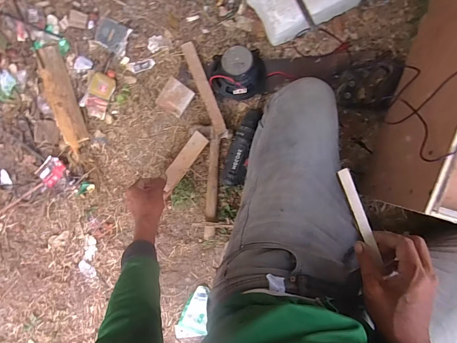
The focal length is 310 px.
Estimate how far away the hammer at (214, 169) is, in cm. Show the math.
Edge pixels: (218, 133), (214, 222)
True span across the line of sight ≈ 21.5 cm
Span in the image = √((218 − 214)² + (222 − 133)²) = 89 px
Depth = focal length × true span ÷ span in the image = 310 × 21.5 ÷ 89 = 74.9 cm
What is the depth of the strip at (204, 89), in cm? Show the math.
Edge pixels: (185, 43), (223, 137)
True span across the line of sight ≈ 23.8 cm
Span in the image = √((223 − 185)² + (137 − 43)²) = 101 px
Depth = focal length × true span ÷ span in the image = 310 × 23.8 ÷ 101 = 73.0 cm
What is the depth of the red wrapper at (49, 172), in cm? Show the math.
Edge pixels: (62, 160), (42, 183)
True span across the line of sight ≈ 8.0 cm
Span in the image = √((62 − 42)² + (183 − 160)²) = 30 px
Depth = focal length × true span ÷ span in the image = 310 × 8.0 ÷ 30 = 82.7 cm
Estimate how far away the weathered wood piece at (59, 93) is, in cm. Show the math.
Edge pixels: (42, 48), (77, 155)
True span across the line of sight ≈ 28.6 cm
Span in the image = √((77 − 42)² + (155 − 48)²) = 113 px
Depth = focal length × true span ÷ span in the image = 310 × 28.6 ÷ 113 = 78.5 cm
